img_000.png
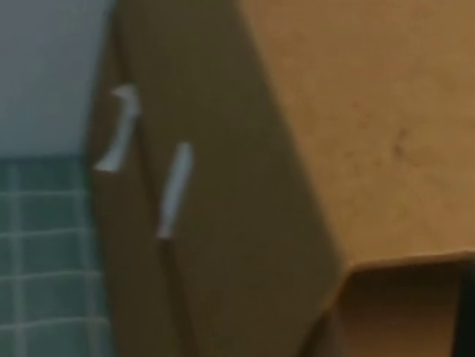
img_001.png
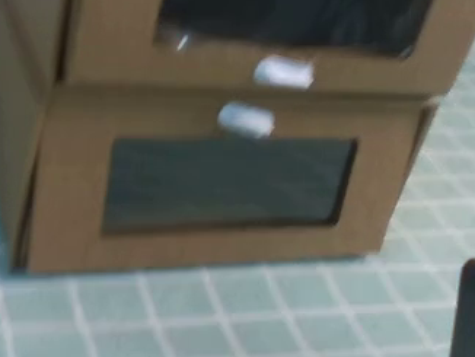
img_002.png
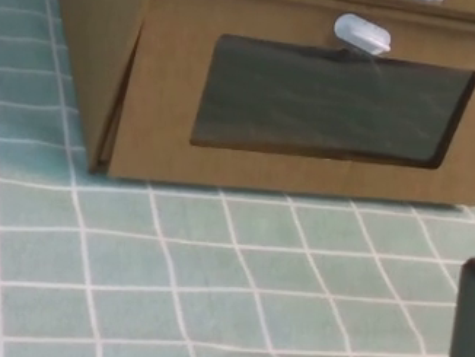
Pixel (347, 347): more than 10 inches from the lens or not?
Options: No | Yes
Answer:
Yes
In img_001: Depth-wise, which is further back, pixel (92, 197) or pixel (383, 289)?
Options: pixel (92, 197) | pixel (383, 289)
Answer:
pixel (383, 289)
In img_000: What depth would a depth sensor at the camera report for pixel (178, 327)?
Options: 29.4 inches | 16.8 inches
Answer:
16.8 inches
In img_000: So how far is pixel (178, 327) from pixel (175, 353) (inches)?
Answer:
0.6 inches
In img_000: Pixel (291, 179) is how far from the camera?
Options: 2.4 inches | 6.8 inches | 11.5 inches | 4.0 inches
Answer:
11.5 inches
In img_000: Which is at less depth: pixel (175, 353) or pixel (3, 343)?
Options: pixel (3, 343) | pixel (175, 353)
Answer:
pixel (175, 353)
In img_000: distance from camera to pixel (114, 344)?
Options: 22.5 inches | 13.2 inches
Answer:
22.5 inches
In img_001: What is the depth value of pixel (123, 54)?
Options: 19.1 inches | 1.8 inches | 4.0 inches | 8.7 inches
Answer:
19.1 inches
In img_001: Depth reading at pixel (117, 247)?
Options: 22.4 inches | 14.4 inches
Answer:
22.4 inches
